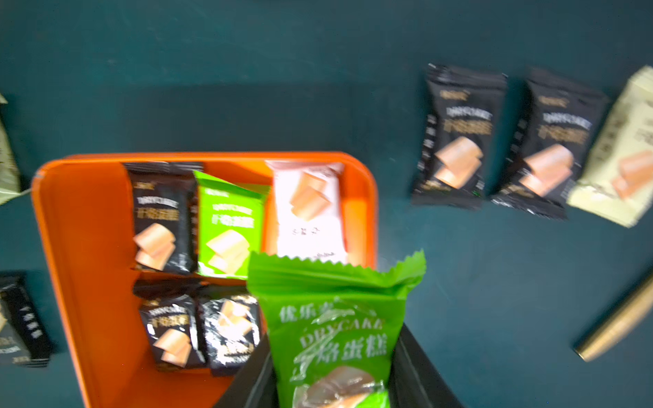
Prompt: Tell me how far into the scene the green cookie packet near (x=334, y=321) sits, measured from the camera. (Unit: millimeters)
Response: approx. 70 mm

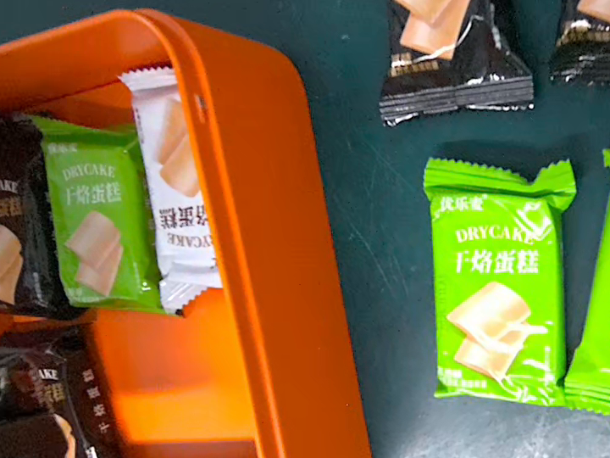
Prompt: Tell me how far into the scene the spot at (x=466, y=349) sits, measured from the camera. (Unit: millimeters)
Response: approx. 191 mm

